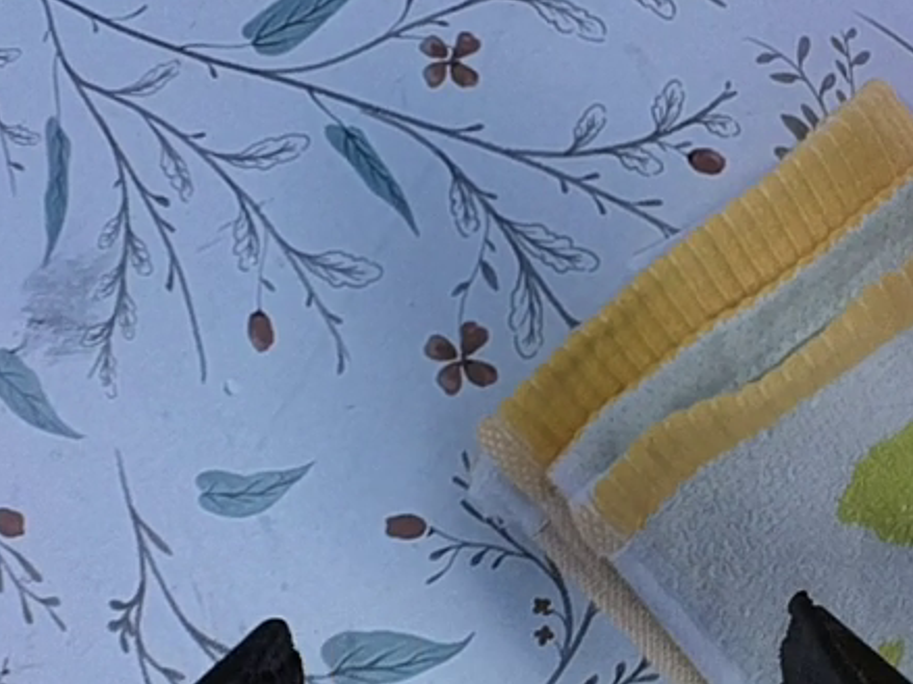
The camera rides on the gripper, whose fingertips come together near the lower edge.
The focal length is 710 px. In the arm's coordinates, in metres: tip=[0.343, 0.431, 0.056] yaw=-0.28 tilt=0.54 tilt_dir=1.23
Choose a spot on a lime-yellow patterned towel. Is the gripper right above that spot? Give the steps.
Lime-yellow patterned towel: at (905, 423)
Where the gripper would land: (534, 574)
Gap right in the picture ≈ 0.072 m
Gap up in the picture ≈ 0.028 m
Picture right, in the arm's axes = (cos(yaw), sin(yaw)) = (cos(-0.28), sin(-0.28)) = (0.961, -0.276)
Picture up, in the arm's axes = (-sin(yaw), cos(yaw)) = (0.276, 0.961)
Move = gap right · picture right + gap up · picture up = 0.072 · (0.961, -0.276) + 0.028 · (0.276, 0.961) = (0.077, 0.007) m
New position = tip + move = (0.343, 0.431) + (0.077, 0.007) = (0.420, 0.438) m
Length of the move = √(0.077² + 0.007²) = 0.077 m
Lined up (within 0.02 m)? 0.077 ≥ 0.02, so no
